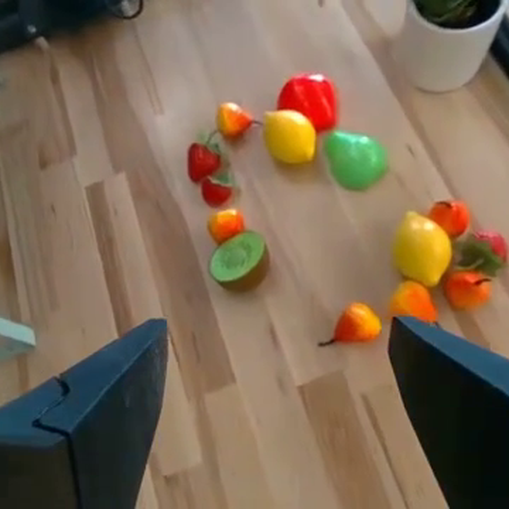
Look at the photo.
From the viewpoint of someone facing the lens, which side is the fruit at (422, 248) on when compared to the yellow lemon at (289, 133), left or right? Left
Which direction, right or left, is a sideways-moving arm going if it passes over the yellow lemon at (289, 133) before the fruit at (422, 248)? Right
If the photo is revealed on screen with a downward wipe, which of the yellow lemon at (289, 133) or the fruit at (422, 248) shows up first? The yellow lemon
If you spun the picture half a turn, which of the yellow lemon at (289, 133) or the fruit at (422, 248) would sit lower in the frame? The yellow lemon
